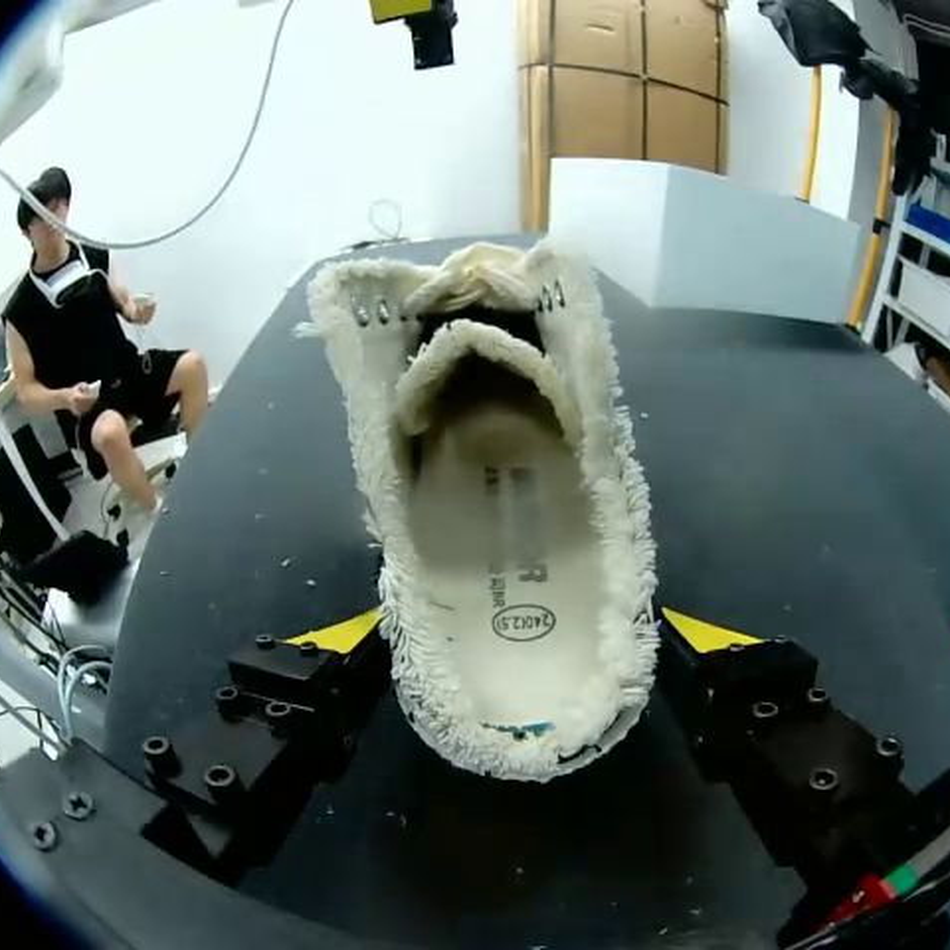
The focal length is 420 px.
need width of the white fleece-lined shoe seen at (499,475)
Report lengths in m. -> 0.067 metres
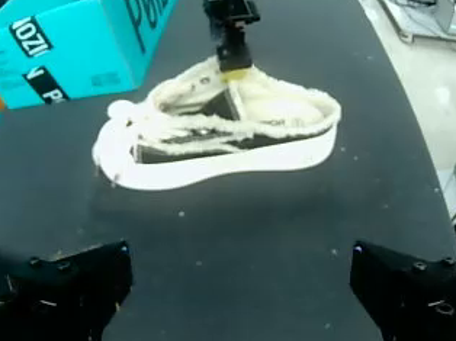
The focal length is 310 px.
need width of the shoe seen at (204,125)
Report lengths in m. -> 0.116 metres
